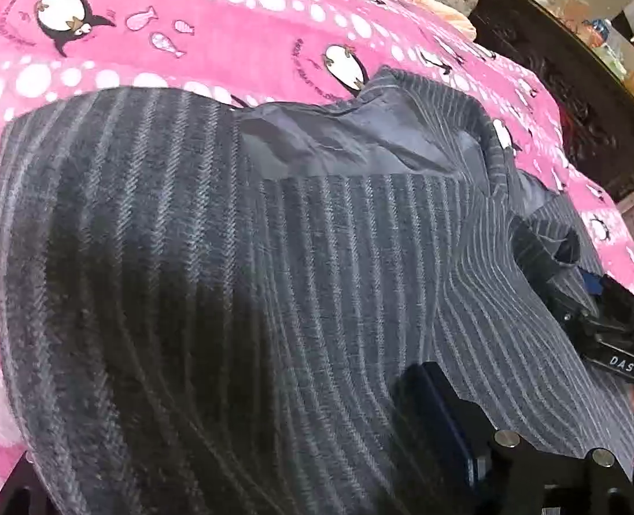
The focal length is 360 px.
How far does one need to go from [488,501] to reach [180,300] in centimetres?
8.5

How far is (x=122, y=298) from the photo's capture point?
2.64 inches

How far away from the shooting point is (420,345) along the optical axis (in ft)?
0.39

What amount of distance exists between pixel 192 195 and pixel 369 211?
6.3cm

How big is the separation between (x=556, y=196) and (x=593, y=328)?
0.607ft

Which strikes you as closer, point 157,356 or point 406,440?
point 157,356

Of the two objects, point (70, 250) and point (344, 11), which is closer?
point (70, 250)

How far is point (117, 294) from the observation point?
6.6 cm

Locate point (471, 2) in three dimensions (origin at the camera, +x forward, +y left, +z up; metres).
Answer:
(0.837, -0.482, 0.820)

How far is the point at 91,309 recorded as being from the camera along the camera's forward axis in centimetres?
6.0

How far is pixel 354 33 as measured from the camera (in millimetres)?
227

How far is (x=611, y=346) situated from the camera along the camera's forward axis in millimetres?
169

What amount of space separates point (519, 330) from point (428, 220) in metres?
0.07

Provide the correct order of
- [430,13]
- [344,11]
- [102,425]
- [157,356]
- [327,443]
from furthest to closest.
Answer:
[430,13] > [344,11] > [327,443] > [157,356] > [102,425]

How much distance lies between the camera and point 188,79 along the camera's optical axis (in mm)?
160

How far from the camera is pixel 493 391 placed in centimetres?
12.2

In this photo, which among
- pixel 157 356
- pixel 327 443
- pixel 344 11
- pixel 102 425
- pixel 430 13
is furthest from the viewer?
pixel 430 13

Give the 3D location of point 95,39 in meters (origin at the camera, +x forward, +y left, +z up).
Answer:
(0.137, 0.118, 0.120)

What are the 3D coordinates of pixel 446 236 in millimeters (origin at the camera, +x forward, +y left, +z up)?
(141, -53, 9)

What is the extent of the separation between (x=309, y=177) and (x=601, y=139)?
1.05 metres

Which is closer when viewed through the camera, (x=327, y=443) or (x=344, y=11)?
(x=327, y=443)

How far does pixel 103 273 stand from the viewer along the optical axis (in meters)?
0.07

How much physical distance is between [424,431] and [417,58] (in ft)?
0.93
